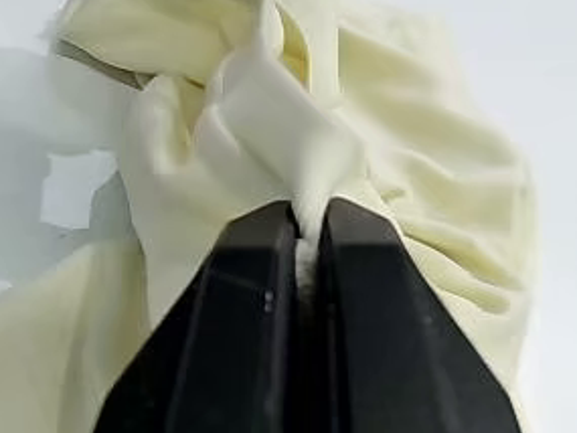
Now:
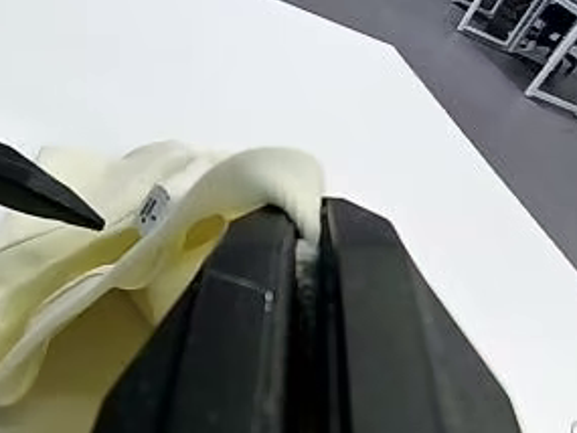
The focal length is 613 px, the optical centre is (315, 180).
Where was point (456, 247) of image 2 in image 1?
out of view
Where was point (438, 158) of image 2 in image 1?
out of view
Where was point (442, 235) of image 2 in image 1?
out of view
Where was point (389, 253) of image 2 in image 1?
on the gripper
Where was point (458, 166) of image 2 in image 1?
out of view
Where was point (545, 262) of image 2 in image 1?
out of view
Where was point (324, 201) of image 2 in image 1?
on the gripper
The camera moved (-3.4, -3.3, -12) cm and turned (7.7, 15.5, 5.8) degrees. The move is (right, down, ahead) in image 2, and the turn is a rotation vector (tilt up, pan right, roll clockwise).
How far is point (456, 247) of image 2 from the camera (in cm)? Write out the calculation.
In image 1: out of view, so can't triangulate
Depth ~ 54.1 cm
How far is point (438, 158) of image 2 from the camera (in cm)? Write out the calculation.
In image 1: out of view, so can't triangulate
Depth ~ 68.5 cm
